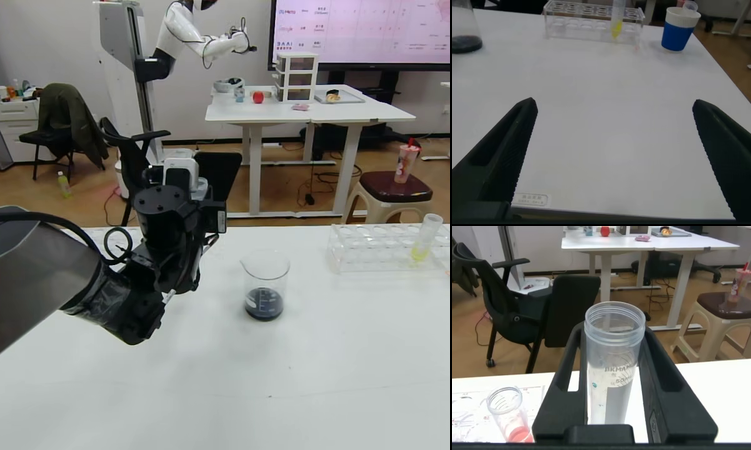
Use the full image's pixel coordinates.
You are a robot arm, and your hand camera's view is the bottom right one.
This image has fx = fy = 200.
I need to know: is the salmon-pink tube at pixel [510, 419] nearer the camera than the point at [461, 364] is? True or false?
True.
Identify whichever of the point at [667, 282] and the point at [507, 330] lies farther from the camera.
point at [667, 282]
does the point at [692, 250] sit closer to the lens than the point at [522, 412] does
True or false?
False.
How far off is the point at [720, 296] from whoever took this picture (metres)? Digits only.
1.26
what is distance between the point at [667, 282] and the salmon-pink tube at pixel [510, 419]
Answer in metres. Digits only.
2.90
How far are the point at [720, 296] and the point at [522, 412] from each other (metres)? Digits only.
1.38
The point at [729, 353] to the point at [507, 330], how far (metres)? Digits only.
1.52
please estimate depth for the point at [729, 353]
Answer in metres. Digits only.
1.52
